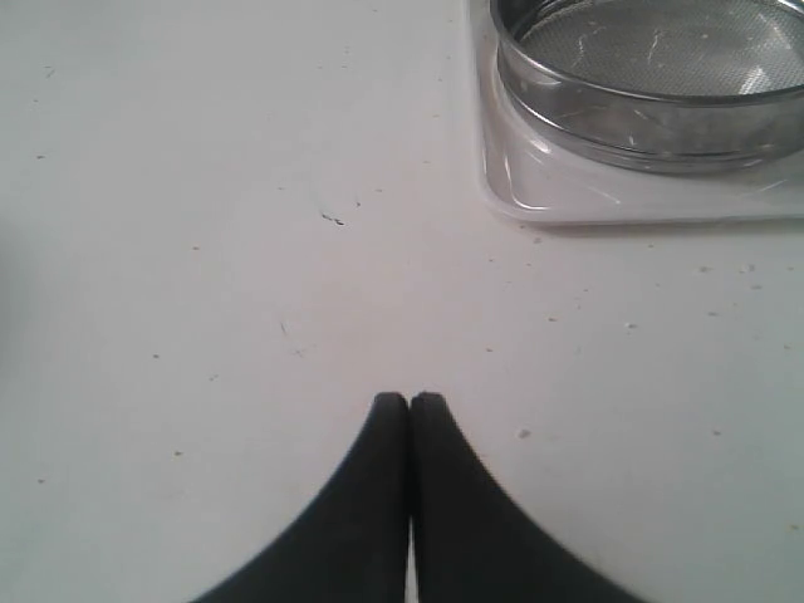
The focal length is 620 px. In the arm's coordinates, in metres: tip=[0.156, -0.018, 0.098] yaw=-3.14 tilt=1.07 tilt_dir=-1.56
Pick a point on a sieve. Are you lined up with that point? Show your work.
Sieve: pixel (653, 76)
Spot straight below the gripper: (409, 587)
Gap right in the image ≈ 0.150 m
Gap up in the image ≈ 0.286 m
Image right, in the arm's axes = (cos(yaw), sin(yaw)) = (cos(-3.14), sin(-3.14)) = (-1.000, -0.002)
Image up, in the arm's axes = (-sin(yaw), cos(yaw)) = (0.002, -1.000)
Move = gap right * image right + gap up * image up = 0.150 * (-1.000, -0.002) + 0.286 * (0.002, -1.000) = (-0.149, -0.286) m
Target = tip + move = (0.156, -0.018) + (-0.149, -0.286) = (0.007, -0.304) m
Distance to move = sqrt((-0.149)^2 + (-0.286)^2) = 0.322 m
Lined up (within 0.02 m)? 0.322 >= 0.02, so no
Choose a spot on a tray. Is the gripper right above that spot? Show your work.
Tray: pixel (539, 190)
Spot straight below the gripper: (409, 587)
Gap right in the image ≈ 0.068 m
Gap up in the image ≈ 0.188 m
Image right, in the arm's axes = (cos(yaw), sin(yaw)) = (cos(-3.14), sin(-3.14)) = (-1.000, -0.002)
Image up, in the arm's axes = (-sin(yaw), cos(yaw)) = (0.002, -1.000)
Move = gap right * image right + gap up * image up = 0.068 * (-1.000, -0.002) + 0.188 * (0.002, -1.000) = (-0.068, -0.188) m
Target = tip + move = (0.156, -0.018) + (-0.068, -0.188) = (0.088, -0.206) m
Distance to move = sqrt((-0.068)^2 + (-0.188)^2) = 0.200 m
Lined up (within 0.02 m)? 0.200 >= 0.02, so no
